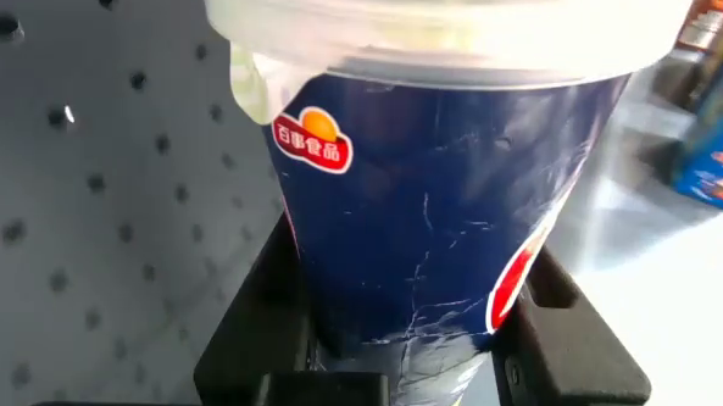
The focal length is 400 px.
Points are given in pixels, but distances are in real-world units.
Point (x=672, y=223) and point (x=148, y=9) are 37.8 cm apart.
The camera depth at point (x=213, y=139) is 15.8 cm.
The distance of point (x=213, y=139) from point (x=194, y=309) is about 8.7 cm.
